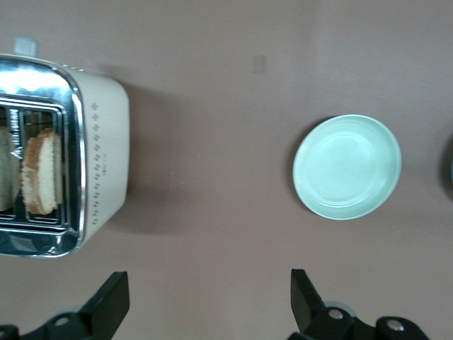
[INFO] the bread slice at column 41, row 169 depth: 29.5 cm
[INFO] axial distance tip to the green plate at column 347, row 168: 35.8 cm
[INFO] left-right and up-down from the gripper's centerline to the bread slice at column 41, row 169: 19.3 cm left, 5.4 cm up
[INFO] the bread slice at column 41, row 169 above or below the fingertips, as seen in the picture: above
